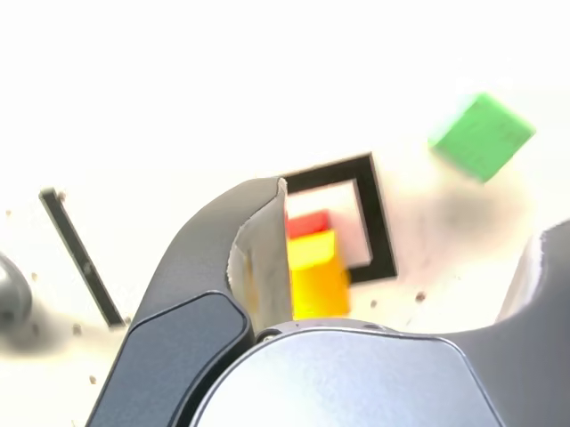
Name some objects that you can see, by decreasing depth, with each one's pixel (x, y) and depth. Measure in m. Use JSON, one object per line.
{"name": "black strip", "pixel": [50, 199], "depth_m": 0.310}
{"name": "red block", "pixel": [318, 221], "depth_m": 0.262}
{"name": "black strip", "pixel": [362, 169], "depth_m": 0.258}
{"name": "yellow block", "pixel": [320, 277], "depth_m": 0.229}
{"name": "green cube", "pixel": [486, 134], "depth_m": 0.201}

